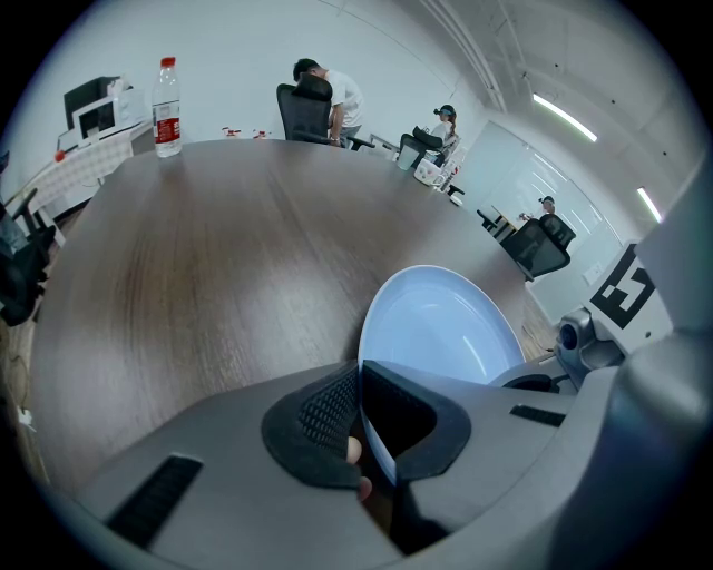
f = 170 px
camera to the point at x=236, y=192 distance pls
(A) 20 cm
(B) 13 cm
A
Give me the depth of the point at x=227, y=161.
(A) 41 cm
(B) 25 cm
(C) 15 cm
B
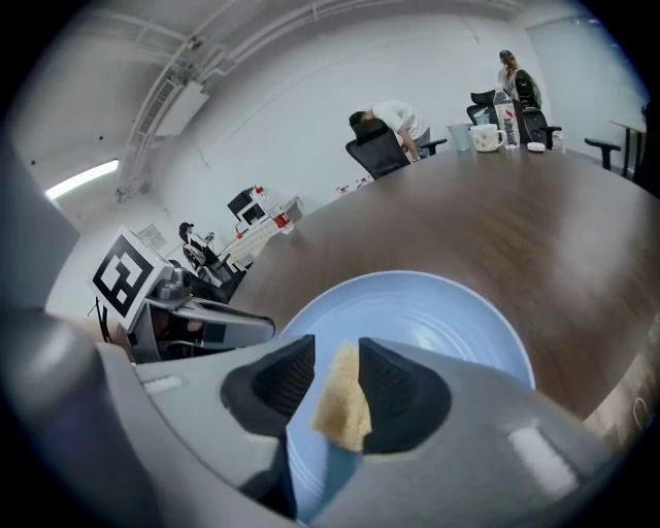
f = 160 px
camera to the point at x=378, y=239 distance pls
(A) 30 cm
(B) 81 cm
(C) 49 cm
(D) 132 cm
A
Give me the depth of the point at x=456, y=256.
(A) 9 cm
(B) 18 cm
(C) 71 cm
(D) 36 cm
B
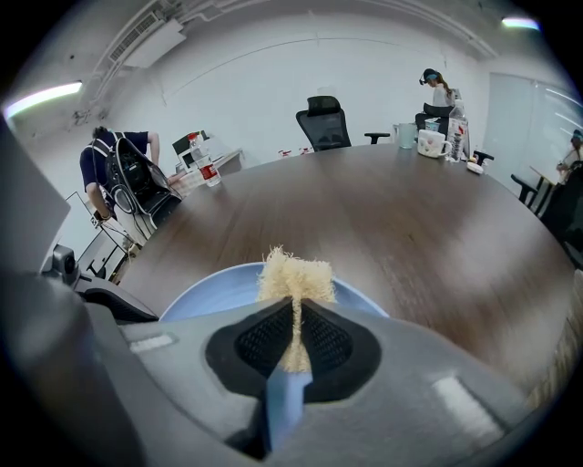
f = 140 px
camera to the point at x=344, y=205 distance pls
(A) 24 cm
(B) 44 cm
A
Give me the depth of the point at x=288, y=182.
(A) 36 cm
(B) 73 cm
A
